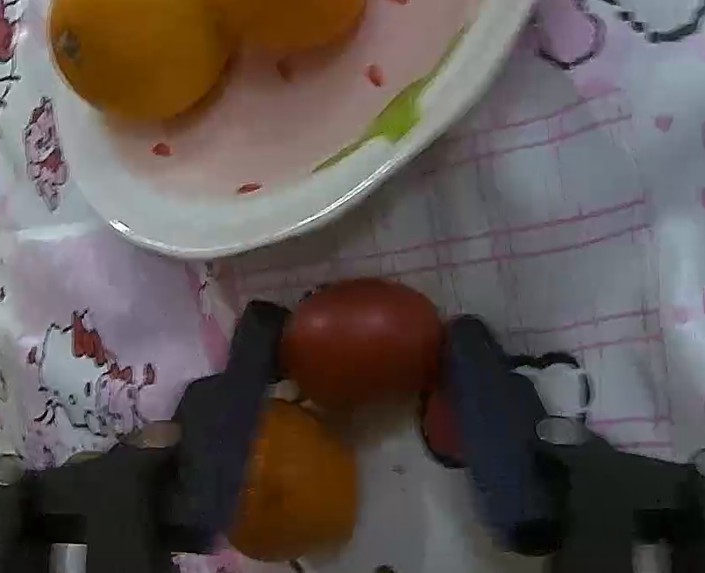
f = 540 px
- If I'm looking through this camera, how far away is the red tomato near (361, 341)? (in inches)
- 4.6 inches from the camera.
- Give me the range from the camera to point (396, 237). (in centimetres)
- I'd estimate 13.0 centimetres.
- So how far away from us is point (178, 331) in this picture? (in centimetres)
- Roughly 17.9 centimetres from the viewpoint.
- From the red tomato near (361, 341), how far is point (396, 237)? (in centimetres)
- Straight line: 2.9 centimetres.
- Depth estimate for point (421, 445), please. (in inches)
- Point (421, 445) sits about 5.1 inches away.
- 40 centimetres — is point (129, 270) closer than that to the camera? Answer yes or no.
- Yes.
